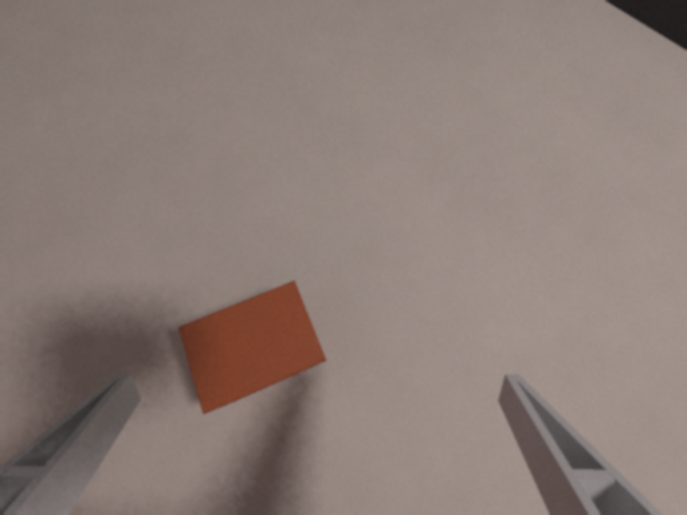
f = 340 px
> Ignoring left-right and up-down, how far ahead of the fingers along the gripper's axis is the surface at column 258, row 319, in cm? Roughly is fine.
8 cm
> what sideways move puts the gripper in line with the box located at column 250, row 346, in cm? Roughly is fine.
Left: 4 cm
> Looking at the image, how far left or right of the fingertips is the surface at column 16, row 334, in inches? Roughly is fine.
Left: 8 in
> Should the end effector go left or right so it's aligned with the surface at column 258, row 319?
Left
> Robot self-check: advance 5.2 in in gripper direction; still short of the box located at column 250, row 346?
No
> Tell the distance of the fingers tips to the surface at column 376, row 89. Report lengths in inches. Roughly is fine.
11 in
